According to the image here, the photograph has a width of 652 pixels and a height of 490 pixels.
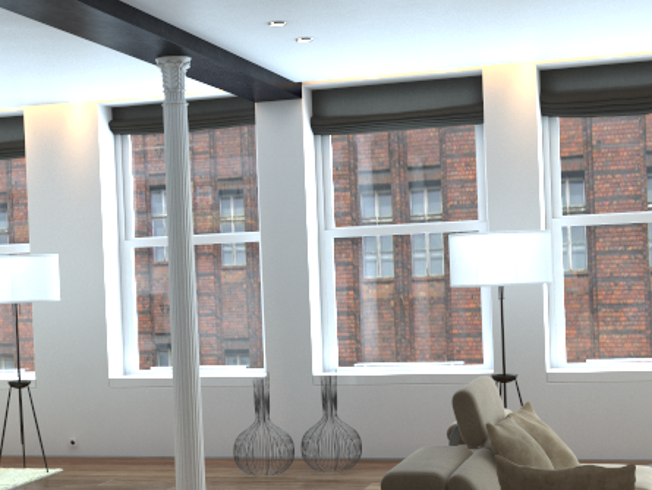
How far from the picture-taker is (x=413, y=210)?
10614mm

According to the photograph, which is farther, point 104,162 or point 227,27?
point 104,162

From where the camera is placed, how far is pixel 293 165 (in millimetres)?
10485

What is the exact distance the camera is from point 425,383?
10.2 m

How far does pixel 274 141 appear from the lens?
34.5 feet

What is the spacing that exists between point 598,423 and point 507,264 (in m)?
1.79

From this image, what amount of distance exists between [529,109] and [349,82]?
1446mm

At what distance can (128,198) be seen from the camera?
36.9 ft

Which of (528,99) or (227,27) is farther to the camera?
(528,99)

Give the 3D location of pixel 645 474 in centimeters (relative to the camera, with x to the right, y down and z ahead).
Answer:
(166, 120, 687)

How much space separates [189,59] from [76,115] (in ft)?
9.76

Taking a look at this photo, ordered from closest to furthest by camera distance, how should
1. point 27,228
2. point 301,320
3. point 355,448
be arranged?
point 355,448, point 301,320, point 27,228

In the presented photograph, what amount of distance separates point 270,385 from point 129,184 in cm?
221

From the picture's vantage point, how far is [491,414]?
6166mm

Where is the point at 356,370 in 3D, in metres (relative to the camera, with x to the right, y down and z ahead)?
(0.25, 1.03, 10.67)

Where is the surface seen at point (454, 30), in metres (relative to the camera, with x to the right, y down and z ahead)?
(0.81, -1.36, 8.38)

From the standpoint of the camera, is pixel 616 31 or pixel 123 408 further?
pixel 123 408

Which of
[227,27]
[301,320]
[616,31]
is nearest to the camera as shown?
[227,27]

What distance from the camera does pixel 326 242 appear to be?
10.7 meters

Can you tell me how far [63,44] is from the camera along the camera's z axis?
8.16 m

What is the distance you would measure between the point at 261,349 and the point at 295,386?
22.7 inches

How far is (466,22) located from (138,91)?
3.22m

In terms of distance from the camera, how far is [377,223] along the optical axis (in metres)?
10.7
